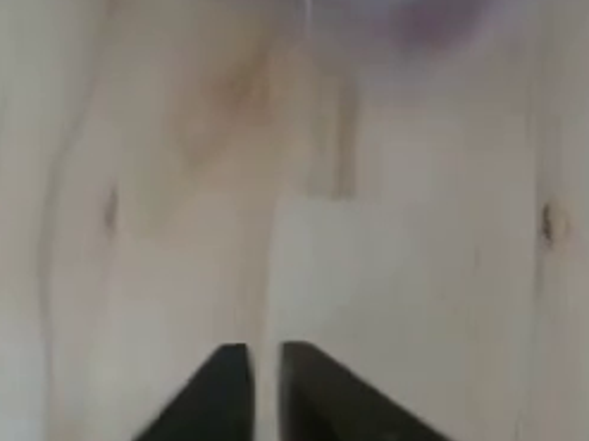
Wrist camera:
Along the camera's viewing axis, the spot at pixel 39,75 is 21.7 cm out.
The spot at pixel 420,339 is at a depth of 20.9 cm.
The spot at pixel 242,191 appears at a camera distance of 21.4 cm.
